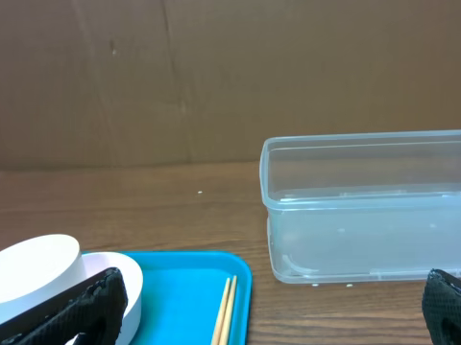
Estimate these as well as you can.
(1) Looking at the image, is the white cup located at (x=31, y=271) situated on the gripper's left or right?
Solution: Should be left.
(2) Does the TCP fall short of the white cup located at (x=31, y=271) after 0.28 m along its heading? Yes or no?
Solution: no
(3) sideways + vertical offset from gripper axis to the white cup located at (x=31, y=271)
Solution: It's 0.190 m left and 0.101 m down.
